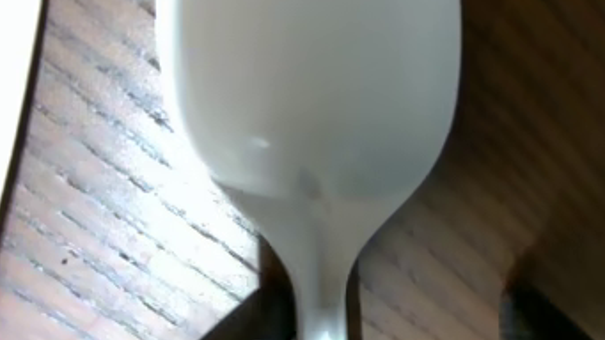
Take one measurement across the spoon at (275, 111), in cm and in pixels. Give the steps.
Actual span ≈ 3.8 cm
Opposite edges: (169, 111), (455, 111)
Span in the image = 455 - 169 = 286 px
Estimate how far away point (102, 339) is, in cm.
9.9
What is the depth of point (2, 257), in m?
0.091
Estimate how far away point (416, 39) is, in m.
0.071
